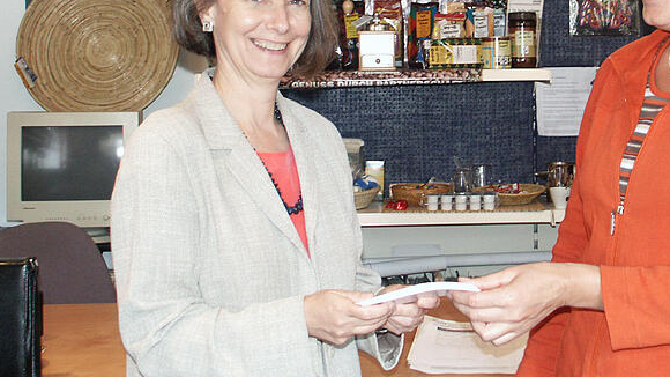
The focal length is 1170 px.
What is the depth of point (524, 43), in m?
3.458
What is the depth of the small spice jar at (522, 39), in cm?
350.0
